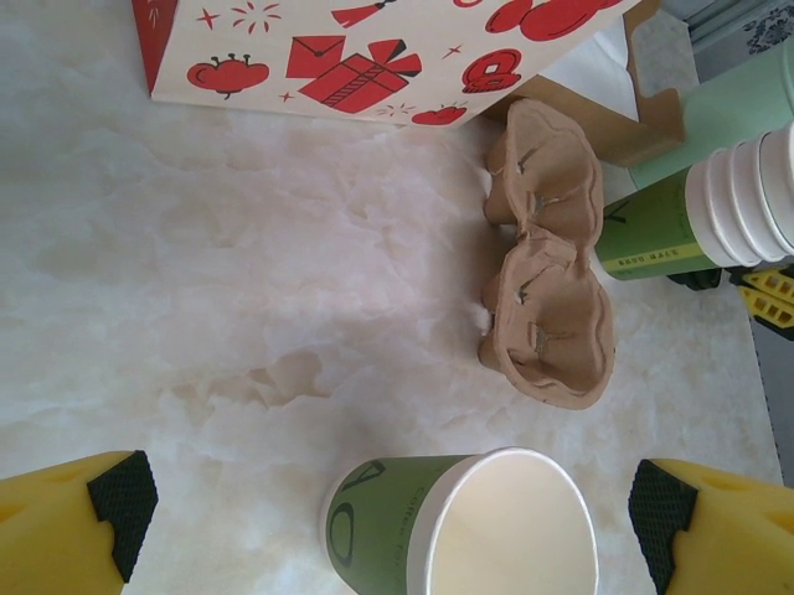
Input: Describe the likely crushable paper cup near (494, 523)'s position with the gripper's fingertips as the reference point: three values x, y, z in inches, camera axes x right, y down, z forward.
Output: (1.9, 2.6, 5.0)
